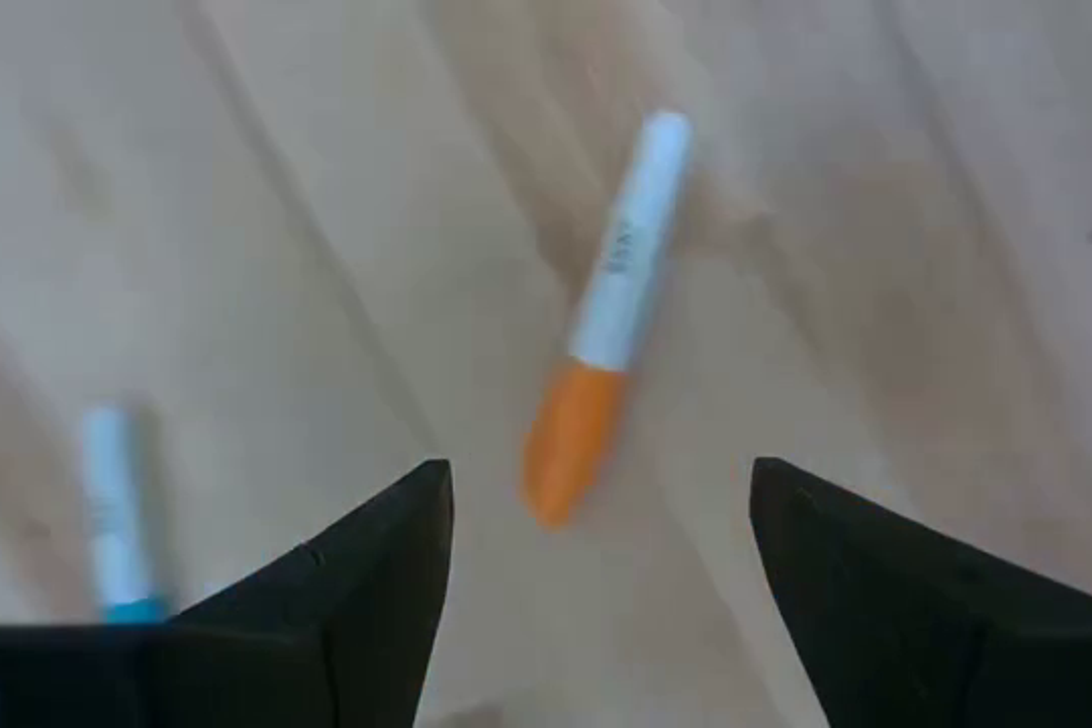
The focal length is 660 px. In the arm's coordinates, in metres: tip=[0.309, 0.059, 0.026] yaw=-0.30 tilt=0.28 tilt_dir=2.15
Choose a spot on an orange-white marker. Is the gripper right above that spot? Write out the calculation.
Orange-white marker: pixel (569, 441)
Where the gripper would land: (620, 426)
Gap right in the picture ≈ -0.010 m
Gap up in the picture ≈ -0.004 m
Picture right, in the arm's axes = (cos(yaw), sin(yaw)) = (cos(-0.30), sin(-0.30)) = (0.955, -0.296)
Picture up, in the arm's axes = (-sin(yaw), cos(yaw)) = (0.296, 0.955)
Move = gap right × picture right + gap up × picture up = -0.010 × (0.955, -0.296) + (-0.004) × (0.296, 0.955) = (-0.011, -0.001) m
Target = tip + move = (0.309, 0.059) + (-0.011, -0.001) = (0.298, 0.058) m
Distance to move = √((-0.011)² + (-0.001)²) = 0.011 m
Lined up (within 0.02 m)? 0.011 < 0.02, so yes
